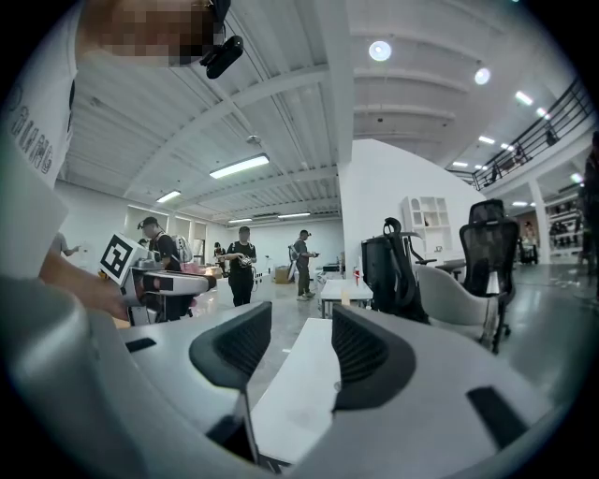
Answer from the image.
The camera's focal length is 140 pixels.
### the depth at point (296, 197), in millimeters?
4277

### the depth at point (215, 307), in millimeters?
2582

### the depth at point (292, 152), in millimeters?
2231

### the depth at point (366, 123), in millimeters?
4447

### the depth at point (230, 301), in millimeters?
2805

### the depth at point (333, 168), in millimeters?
2647

